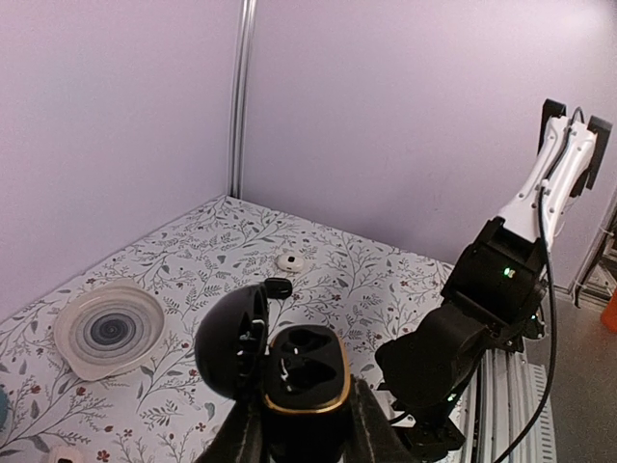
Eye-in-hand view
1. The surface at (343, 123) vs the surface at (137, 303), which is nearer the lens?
The surface at (137, 303)
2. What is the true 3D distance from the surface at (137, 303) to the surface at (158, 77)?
45.3 centimeters
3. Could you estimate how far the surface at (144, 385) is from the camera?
37.2 centimeters
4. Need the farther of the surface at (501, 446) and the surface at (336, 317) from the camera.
The surface at (336, 317)
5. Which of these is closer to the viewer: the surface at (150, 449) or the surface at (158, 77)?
The surface at (150, 449)
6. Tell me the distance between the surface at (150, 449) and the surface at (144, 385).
9.8 centimeters
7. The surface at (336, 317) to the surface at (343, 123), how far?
47.3 centimeters
